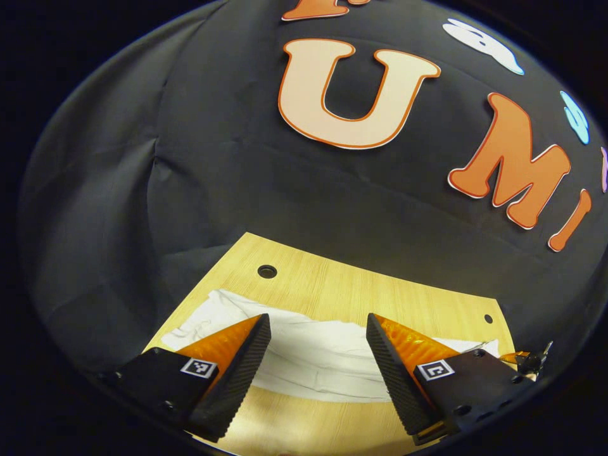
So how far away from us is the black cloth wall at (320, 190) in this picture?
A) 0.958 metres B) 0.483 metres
B) 0.483 metres

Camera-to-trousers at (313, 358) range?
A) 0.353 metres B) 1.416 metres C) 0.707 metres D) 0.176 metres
A) 0.353 metres

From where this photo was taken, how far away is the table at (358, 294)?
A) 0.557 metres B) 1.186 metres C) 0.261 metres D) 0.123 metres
A) 0.557 metres

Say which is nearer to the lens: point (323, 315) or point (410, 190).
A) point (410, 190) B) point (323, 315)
A) point (410, 190)

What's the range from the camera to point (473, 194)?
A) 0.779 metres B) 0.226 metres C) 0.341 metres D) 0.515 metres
C) 0.341 metres

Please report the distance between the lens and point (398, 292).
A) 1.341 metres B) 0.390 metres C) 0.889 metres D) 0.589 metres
D) 0.589 metres

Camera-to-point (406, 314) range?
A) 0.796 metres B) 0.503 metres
B) 0.503 metres

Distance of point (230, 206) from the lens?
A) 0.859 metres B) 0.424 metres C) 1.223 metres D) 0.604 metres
D) 0.604 metres

